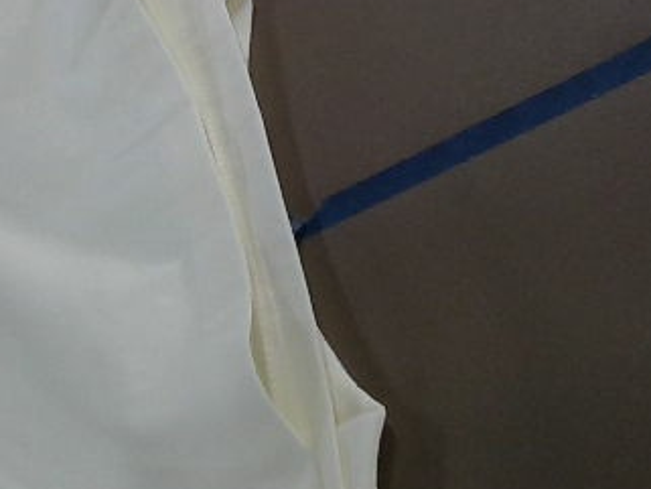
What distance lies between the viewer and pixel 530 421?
261mm

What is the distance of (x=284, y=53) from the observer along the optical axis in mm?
333

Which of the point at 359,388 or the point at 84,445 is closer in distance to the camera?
the point at 359,388

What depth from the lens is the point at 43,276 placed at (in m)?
0.336

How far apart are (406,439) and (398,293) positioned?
0.043m

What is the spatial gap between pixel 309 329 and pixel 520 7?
123 millimetres

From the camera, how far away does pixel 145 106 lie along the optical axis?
35.2 centimetres

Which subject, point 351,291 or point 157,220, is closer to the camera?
point 351,291

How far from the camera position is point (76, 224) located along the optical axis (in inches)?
13.74

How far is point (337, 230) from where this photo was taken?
11.98 inches

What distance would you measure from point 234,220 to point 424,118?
0.072 metres

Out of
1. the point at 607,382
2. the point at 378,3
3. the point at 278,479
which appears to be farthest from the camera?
the point at 378,3

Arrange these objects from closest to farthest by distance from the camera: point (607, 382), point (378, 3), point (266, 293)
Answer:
1. point (607, 382)
2. point (266, 293)
3. point (378, 3)

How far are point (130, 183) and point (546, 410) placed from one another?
0.170 m

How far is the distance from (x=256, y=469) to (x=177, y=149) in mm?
120

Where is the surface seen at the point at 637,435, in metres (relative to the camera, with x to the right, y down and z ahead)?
(0.082, 0.050, 0.248)

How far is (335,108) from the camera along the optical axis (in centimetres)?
31.7

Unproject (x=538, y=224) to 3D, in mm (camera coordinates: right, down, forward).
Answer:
(63, -6, 275)

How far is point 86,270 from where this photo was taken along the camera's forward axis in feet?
1.093

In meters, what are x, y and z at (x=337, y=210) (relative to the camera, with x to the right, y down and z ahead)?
(0.004, -0.011, 0.307)

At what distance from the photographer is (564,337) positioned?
0.862 ft

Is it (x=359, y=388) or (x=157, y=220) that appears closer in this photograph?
(x=359, y=388)

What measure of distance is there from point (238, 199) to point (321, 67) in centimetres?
5.5
